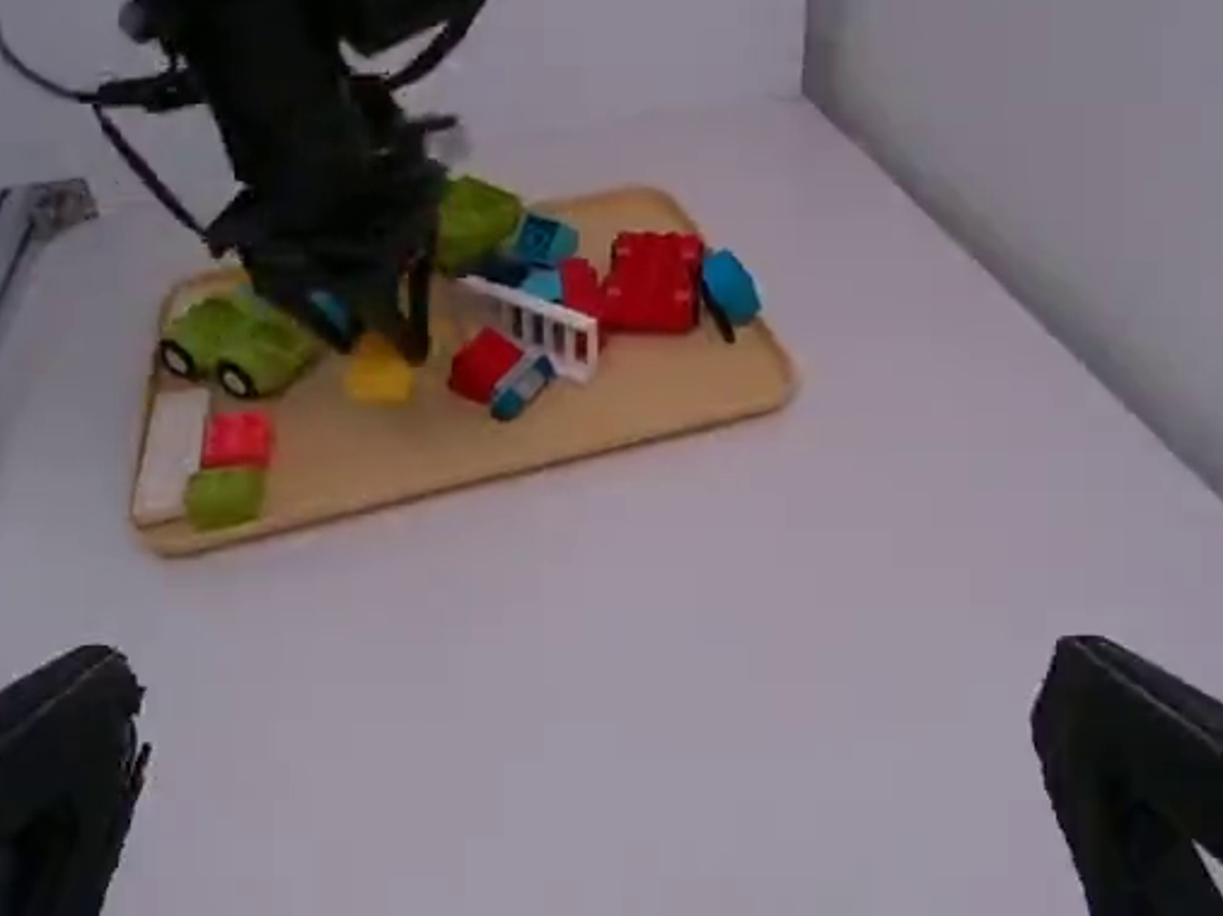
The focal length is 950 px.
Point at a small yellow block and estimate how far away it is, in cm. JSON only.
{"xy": [380, 378], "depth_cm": 50.3}
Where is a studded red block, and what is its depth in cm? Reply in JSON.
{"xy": [235, 433], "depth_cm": 52.7}
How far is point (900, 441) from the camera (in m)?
0.52
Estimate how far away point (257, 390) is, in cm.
57.4
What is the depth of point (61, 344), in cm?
64.8
